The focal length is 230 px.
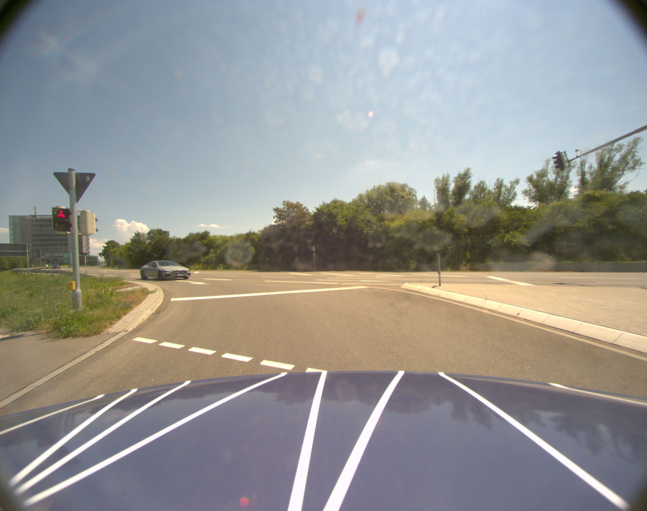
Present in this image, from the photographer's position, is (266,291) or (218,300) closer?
(218,300)

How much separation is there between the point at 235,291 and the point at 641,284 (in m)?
18.9

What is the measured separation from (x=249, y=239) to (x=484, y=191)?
131 feet

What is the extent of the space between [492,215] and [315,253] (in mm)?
21328

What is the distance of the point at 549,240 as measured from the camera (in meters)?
23.6

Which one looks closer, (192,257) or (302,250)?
(302,250)

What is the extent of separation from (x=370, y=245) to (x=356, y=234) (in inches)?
93.2

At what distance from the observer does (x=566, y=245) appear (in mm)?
21783

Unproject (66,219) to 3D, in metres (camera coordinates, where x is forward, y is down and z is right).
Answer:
(5.28, -0.89, -5.99)

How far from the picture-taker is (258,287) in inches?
462

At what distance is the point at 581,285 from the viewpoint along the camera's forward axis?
10.6 m

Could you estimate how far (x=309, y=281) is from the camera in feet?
47.0

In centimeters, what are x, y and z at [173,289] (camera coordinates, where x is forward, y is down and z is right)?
(1160, 161, -770)

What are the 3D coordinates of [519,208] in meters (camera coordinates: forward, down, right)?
(27.64, -6.01, 23.67)

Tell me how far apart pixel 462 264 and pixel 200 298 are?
2576 cm

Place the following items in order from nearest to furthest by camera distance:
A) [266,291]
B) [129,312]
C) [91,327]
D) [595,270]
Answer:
1. [91,327]
2. [129,312]
3. [266,291]
4. [595,270]

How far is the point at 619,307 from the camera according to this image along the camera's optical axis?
547 centimetres

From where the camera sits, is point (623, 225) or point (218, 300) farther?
point (623, 225)

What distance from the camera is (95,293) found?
8.68 m

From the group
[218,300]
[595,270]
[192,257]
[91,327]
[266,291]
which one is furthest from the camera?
[192,257]

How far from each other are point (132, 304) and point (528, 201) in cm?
4888

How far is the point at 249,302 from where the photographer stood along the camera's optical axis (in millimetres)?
8018

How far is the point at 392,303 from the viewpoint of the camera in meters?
7.34
